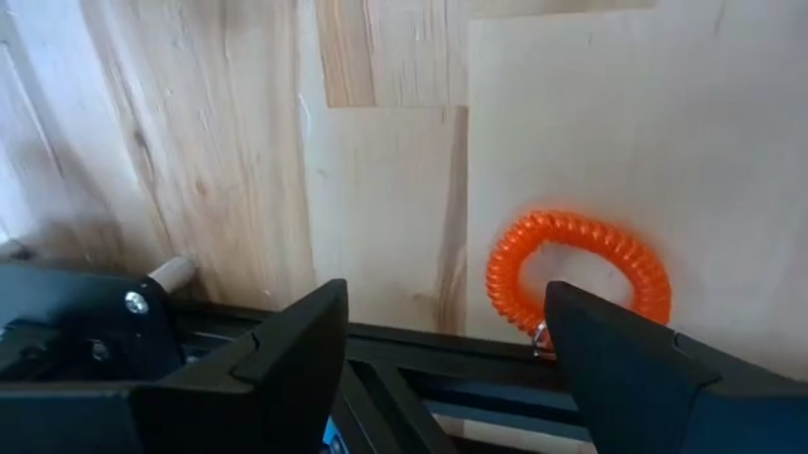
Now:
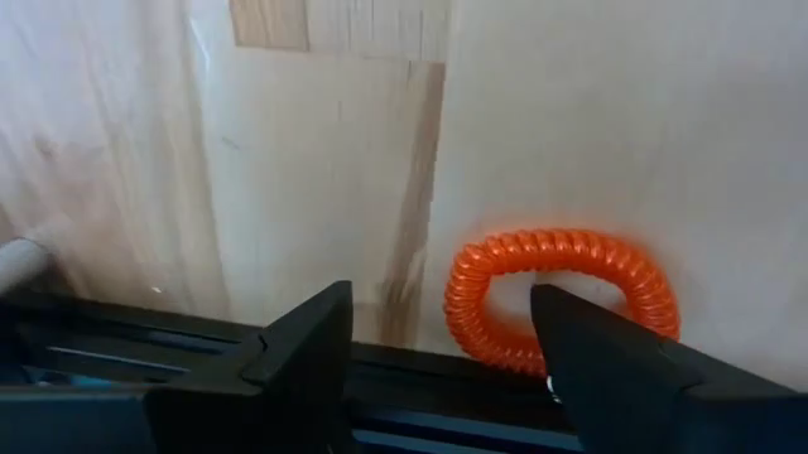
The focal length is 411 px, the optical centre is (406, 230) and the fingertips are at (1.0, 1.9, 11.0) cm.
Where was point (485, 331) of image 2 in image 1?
[522, 305]
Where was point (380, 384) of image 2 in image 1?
[439, 358]
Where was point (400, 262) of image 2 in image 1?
[448, 260]
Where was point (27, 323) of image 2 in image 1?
[182, 317]
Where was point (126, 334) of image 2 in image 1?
[244, 325]
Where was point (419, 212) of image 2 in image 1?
[459, 218]
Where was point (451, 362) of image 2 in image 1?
[498, 345]
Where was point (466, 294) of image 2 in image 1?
[502, 272]
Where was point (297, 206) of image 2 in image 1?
[368, 219]
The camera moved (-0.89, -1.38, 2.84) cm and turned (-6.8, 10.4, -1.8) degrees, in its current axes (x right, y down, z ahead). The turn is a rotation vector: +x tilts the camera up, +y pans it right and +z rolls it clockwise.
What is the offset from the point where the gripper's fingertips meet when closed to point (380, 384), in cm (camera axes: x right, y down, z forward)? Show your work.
Match in image 1: (439, 358)
Lens distortion: small
Without the rotation = (439, 358) rotated by (6.8, -10.4, 1.8) degrees = (361, 306)
Disparity in y = 306 - 384 = -78 px
Pixels from centre = 306 - 230 = 76 px
Depth = (focal length × move down - pixels from centre × move ahead) / disparity = (411 × (-1.38) - 76 × 2.84) / (-78) = (-567.18 - 215.84) / (-78) = -783.02 / (-78) = 10.0 cm
Right of the camera = (x - centre x) × depth / focal length = (380 - 406) × 10.0 / 411 = -0.6 cm
Down from the camera = (y - centre y) × depth / focal length = (384 - 230) × 10.0 / 411 = 3.7 cm
From the fingertips = (right, down, depth) - fingertips = (-0.6, 3.7, 10.0) - (1.0, 1.9, 11.0) = (-1.6, 1.8, -1.0) cm
Is that point where the fingertips would close? maybe
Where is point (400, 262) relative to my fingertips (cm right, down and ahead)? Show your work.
Match in image 1: (448, 260)
Lens distortion: small
Without the rotation = (448, 260) rotated by (6.8, -10.4, 1.8) degrees = (373, 211)
Disparity in y = 211 - 262 = -51 px
Pixels from centre = 211 - 230 = -19 px
Depth = (focal length × move down - pixels from centre × move ahead) / disparity = (411 × (-1.38) - (-19) × 2.84) / (-51) = (-567.18 - (-53.96)) / (-51) = -513.22 / (-51) = 10.1 cm
Right of the camera = (x - centre x) × depth / focal length = (400 - 406) × 10.1 / 411 = -0.1 cm
Down from the camera = (y - centre y) × depth / focal length = (262 - 230) × 10.1 / 411 = 0.8 cm
From the fingertips = (right, down, depth) - fingertips = (-0.1, 0.8, 10.1) - (1.0, 1.9, 11.0) = (-1.1, -1.1, -0.9) cm
Is that point where the fingertips would close? maybe
